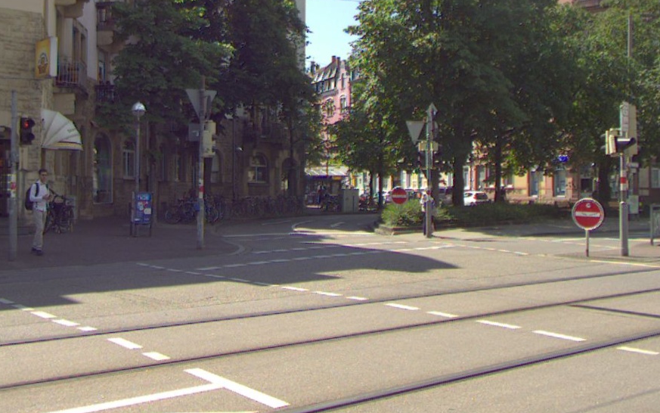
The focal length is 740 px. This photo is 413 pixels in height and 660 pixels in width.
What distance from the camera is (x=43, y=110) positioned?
2023 cm

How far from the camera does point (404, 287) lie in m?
11.0

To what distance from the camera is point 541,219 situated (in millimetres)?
33045

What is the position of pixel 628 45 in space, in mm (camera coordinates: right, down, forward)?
(16241, -8757, 45355)

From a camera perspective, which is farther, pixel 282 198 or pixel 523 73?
pixel 282 198

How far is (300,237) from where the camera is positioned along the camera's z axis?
69.6 ft

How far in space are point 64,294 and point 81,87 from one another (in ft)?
55.2

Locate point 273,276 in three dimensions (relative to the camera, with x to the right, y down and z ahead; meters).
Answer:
(-0.96, 1.09, 12.27)

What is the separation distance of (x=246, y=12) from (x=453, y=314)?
2885 cm

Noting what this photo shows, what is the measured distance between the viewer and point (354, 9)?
30.6m

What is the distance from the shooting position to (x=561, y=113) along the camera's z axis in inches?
1676

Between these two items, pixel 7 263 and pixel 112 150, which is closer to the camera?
pixel 7 263

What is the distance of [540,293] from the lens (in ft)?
36.7

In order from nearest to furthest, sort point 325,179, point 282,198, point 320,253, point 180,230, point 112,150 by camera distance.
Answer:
point 320,253 → point 180,230 → point 112,150 → point 282,198 → point 325,179

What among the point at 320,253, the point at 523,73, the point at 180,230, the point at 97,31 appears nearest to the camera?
the point at 320,253

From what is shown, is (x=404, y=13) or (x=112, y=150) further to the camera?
(x=112, y=150)

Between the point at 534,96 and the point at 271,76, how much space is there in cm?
1157

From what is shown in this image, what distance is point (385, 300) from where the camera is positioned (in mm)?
9519

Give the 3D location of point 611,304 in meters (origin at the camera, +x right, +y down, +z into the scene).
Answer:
(3.40, 1.15, 10.25)

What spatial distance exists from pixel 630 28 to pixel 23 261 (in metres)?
42.4

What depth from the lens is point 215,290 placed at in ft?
34.3

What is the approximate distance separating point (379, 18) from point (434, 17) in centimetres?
259

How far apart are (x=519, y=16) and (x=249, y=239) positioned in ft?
69.7
